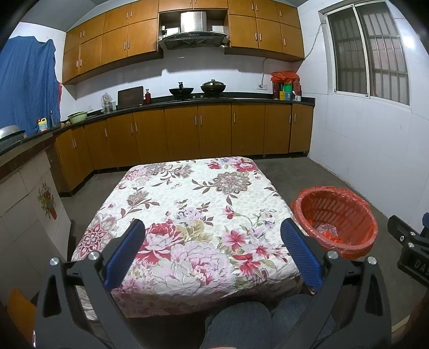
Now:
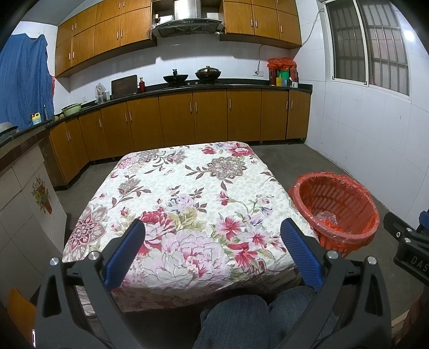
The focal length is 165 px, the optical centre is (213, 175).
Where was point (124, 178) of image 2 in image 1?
[132, 190]
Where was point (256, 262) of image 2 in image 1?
[259, 272]
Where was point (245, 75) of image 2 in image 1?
[249, 89]
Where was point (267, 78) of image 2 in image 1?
[271, 91]
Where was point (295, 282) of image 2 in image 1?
[296, 290]
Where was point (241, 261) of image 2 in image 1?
[245, 270]
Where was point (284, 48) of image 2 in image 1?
[287, 61]
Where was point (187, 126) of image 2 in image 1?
[192, 139]
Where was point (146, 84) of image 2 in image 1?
[152, 96]
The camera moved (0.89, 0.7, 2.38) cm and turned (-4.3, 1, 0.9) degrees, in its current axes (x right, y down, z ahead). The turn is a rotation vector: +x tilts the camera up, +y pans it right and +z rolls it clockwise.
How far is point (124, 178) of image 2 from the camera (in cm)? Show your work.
In image 1: (132, 190)
Lens distortion: too large to triangulate
Depth ≈ 49.3 cm
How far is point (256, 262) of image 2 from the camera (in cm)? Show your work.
In image 1: (259, 272)
Lens distortion: too large to triangulate
Depth ≈ 23.7 cm
